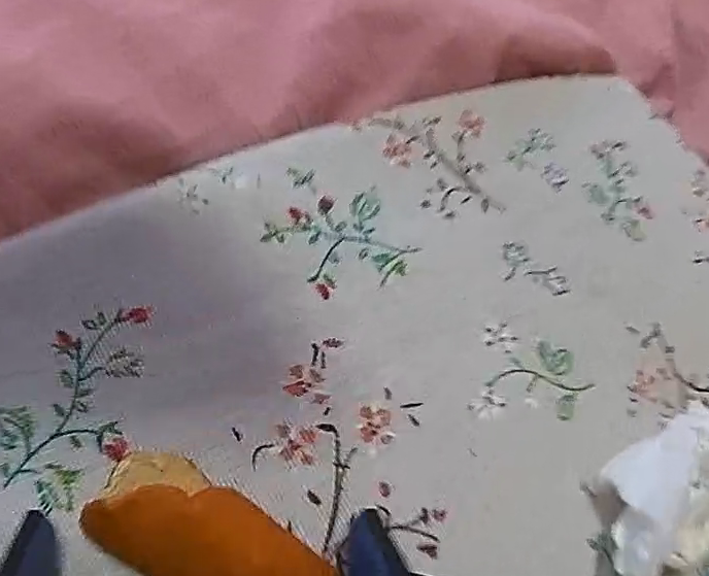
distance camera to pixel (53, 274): 141 millimeters
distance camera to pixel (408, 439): 144 millimeters
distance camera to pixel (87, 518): 109 millimeters
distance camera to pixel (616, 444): 160 millimeters
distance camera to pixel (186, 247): 156 millimeters
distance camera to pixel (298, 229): 168 millimeters
